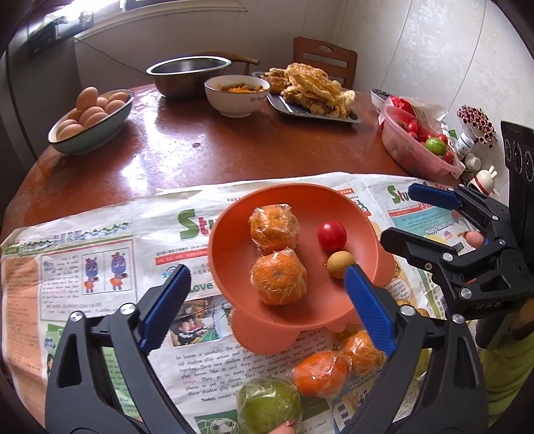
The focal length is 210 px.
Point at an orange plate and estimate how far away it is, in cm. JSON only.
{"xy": [264, 329], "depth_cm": 12.3}
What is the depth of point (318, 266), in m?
0.184
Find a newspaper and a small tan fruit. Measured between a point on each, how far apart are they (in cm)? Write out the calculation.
Newspaper: at (95, 261), depth ≈ 14.5 cm
Small tan fruit: at (340, 261), depth ≈ 16.6 cm
Offset in the image plane ≈ 23.0 cm
Depth offset = 16.6 − 14.5 = 2.1 cm
Total distance = √(offset in the image plane² + depth offset²) = √(23.0² + 2.1²) = 23.1 cm
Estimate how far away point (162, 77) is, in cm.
29.2
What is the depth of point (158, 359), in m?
0.113
